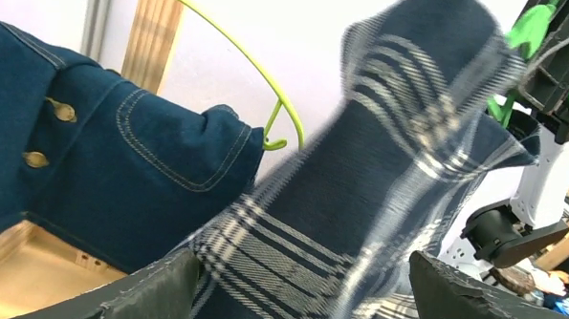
You're trying to reach the dark blue denim garment seen at x=143, y=168. Move left or right?

left

Forward distance along the approach axis, fingertips to the dark blue denim garment seen at x=143, y=168, in cm? Just the number.

22.7

